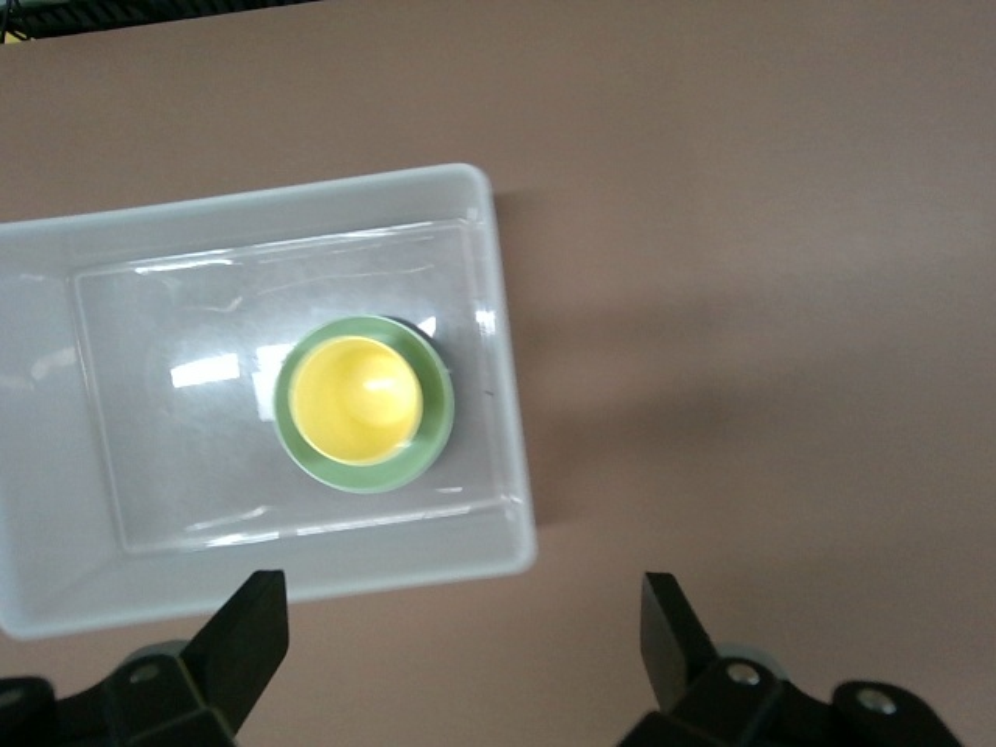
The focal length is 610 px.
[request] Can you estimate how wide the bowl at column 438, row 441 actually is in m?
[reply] 0.116 m.
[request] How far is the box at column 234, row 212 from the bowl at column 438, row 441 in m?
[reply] 0.188 m.
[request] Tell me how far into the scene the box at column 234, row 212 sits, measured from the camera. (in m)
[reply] 0.361 m.
